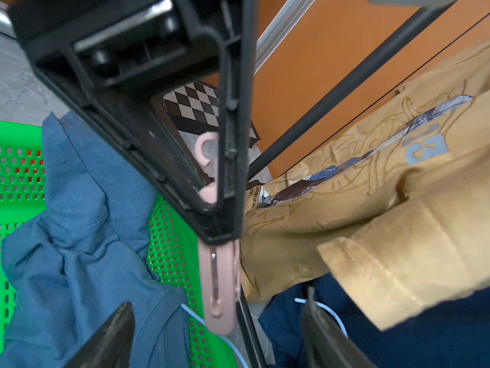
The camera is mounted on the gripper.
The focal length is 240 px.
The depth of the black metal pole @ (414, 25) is 279 millimetres.
